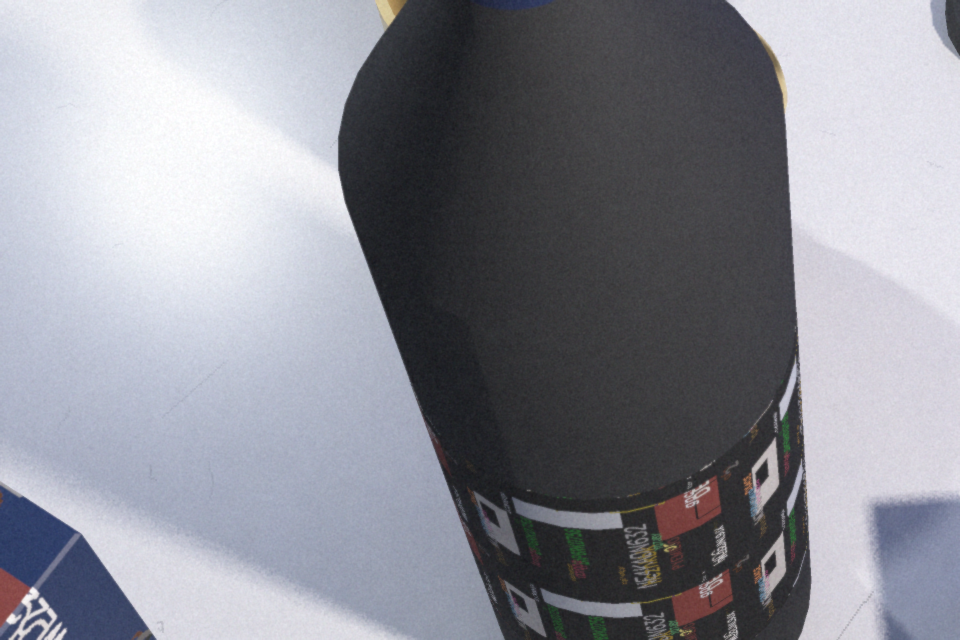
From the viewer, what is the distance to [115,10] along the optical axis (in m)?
0.804

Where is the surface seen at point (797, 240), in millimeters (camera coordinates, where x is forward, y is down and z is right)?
(729, -23, 94)

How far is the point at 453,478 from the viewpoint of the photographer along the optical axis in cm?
56.5

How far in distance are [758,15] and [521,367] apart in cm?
31.9

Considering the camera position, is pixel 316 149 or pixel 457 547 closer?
pixel 457 547

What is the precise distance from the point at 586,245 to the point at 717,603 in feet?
0.560

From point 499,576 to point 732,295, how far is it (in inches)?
5.88

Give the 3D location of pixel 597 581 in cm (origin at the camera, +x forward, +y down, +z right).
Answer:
(57.1, 6.0, 2.7)

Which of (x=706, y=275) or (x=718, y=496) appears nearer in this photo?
(x=706, y=275)

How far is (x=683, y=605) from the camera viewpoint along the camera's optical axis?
589 millimetres

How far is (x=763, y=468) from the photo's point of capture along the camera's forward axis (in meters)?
0.555

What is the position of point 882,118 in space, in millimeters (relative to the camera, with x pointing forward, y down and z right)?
(745, -61, 121)

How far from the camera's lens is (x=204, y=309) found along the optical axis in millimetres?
747

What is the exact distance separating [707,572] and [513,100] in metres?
0.179

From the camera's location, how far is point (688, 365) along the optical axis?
1.598 ft

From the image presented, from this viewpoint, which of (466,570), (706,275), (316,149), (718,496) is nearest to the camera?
(706,275)

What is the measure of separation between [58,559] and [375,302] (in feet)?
0.850

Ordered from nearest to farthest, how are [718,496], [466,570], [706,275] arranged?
[706,275]
[718,496]
[466,570]

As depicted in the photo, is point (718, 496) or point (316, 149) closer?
point (718, 496)

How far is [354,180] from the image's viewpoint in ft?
1.563

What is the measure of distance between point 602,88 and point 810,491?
279 mm

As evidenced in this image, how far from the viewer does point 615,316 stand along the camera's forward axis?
46.0 centimetres

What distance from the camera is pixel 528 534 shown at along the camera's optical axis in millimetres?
557
